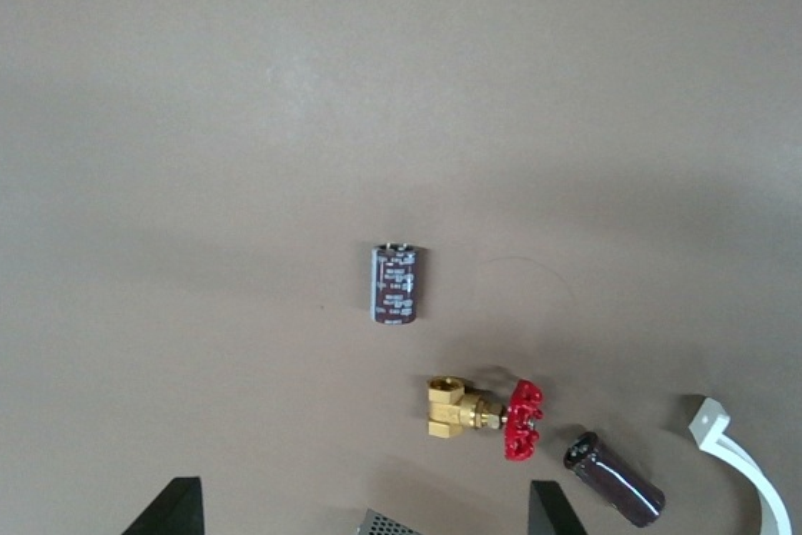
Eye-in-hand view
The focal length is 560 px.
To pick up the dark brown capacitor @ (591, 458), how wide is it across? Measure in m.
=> approximately 0.025 m
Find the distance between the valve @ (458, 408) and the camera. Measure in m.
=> approximately 0.357 m
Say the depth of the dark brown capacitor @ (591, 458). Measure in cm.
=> approximately 34.6 cm
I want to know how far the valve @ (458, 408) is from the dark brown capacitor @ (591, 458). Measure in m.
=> approximately 0.088 m
